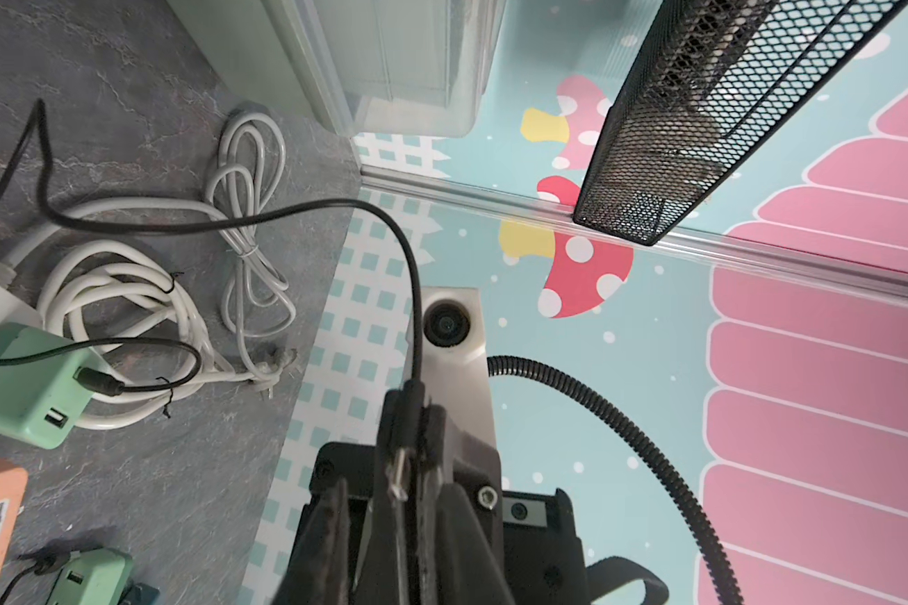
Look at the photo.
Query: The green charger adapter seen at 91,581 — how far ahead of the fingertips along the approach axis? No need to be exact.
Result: about 13 centimeters
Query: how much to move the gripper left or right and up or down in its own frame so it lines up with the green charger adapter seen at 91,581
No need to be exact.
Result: left 21 centimeters, down 25 centimeters
